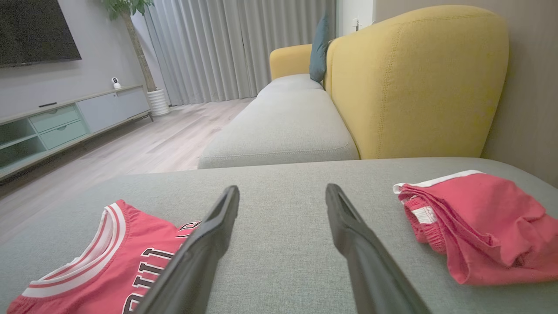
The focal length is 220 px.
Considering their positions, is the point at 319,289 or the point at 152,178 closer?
the point at 319,289

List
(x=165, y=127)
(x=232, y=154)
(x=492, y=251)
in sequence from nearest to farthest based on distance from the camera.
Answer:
(x=492, y=251), (x=232, y=154), (x=165, y=127)

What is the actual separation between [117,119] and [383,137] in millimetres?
2883

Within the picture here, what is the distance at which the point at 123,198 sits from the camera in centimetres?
47.1

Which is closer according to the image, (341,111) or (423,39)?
(423,39)

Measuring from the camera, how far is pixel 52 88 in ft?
6.720

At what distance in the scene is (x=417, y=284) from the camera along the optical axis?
0.740 feet

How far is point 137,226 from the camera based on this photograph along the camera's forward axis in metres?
0.317

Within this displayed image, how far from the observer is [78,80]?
7.604 ft

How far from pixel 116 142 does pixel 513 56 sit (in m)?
2.951

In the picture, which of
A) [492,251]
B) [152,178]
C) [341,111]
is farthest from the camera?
[341,111]

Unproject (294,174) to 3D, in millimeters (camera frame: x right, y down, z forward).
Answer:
(34, 0, 463)

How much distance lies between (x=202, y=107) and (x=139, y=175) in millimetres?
3214

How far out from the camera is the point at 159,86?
362.3cm

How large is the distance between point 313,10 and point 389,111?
11.192 ft

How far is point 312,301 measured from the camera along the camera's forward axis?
0.746 ft

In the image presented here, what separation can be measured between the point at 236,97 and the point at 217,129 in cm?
183.4

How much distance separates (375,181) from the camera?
399 millimetres

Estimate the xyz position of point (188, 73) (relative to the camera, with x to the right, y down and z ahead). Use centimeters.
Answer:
(-158.8, -175.9, 370.6)

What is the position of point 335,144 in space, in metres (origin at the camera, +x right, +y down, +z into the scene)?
(0.180, -0.098, 0.694)

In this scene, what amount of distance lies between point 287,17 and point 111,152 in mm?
2991

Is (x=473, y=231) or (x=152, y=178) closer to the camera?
(x=473, y=231)

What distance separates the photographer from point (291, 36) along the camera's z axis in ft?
10.807
